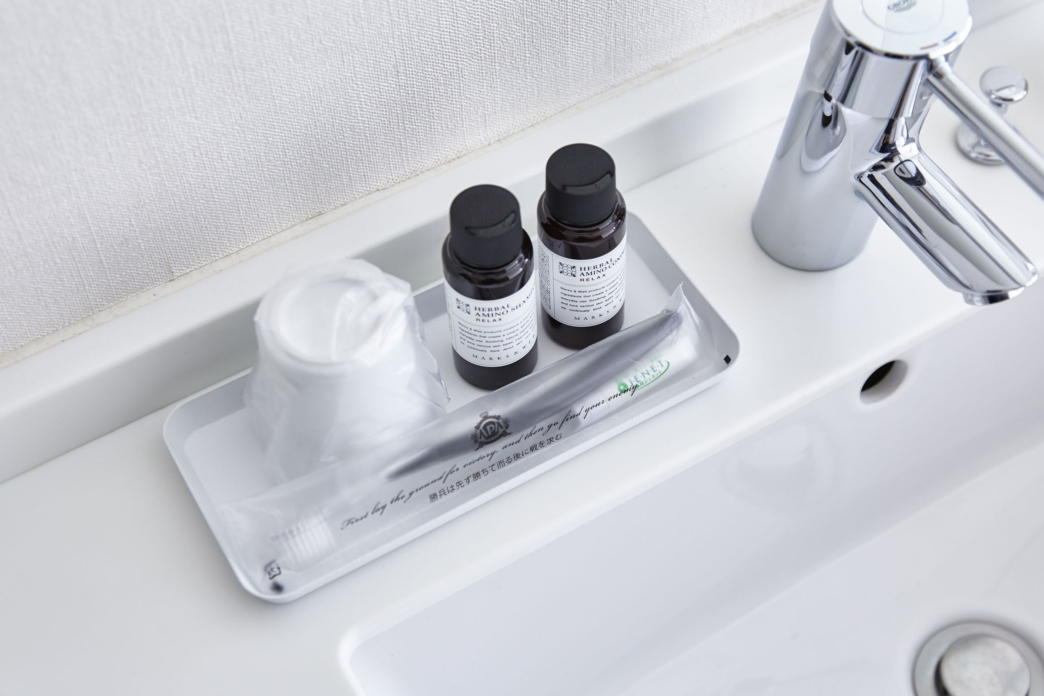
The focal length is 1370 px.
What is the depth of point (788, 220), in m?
0.540
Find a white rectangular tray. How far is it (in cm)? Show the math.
Pixel: (440, 493)
Edges: (206, 518), (724, 322)
Size in the image = √((724 − 206)² + (518 − 322)²) = 554 px
Real size ≈ 20.7 cm
Depth = focal length × real size / size in the image = 1370 × 20.7 / 554 = 51.2 cm
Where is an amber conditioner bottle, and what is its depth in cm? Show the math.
Pixel: (580, 247)
Edges: (580, 143), (580, 348)
Size in the image = 348 − 143 = 205 px
Real size ≈ 7.3 cm
Depth = focal length × real size / size in the image = 1370 × 7.3 / 205 = 48.8 cm
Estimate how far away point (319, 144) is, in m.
0.508
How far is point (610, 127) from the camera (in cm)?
55.3
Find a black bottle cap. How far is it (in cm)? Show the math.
Pixel: (580, 185)
Edges: (578, 226), (583, 143)
Size in the image = √((583 − 578)² + (226 − 143)²) = 83 px
Real size ≈ 2.9 cm
Depth = focal length × real size / size in the image = 1370 × 2.9 / 83 = 47.9 cm
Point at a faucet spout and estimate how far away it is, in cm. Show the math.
Pixel: (946, 228)
Edges: (875, 165), (1017, 292)
Size in the image = √((1017 − 875)² + (292 − 165)²) = 191 px
Real size ≈ 6.7 cm
Depth = focal length × real size / size in the image = 1370 × 6.7 / 191 = 48.1 cm
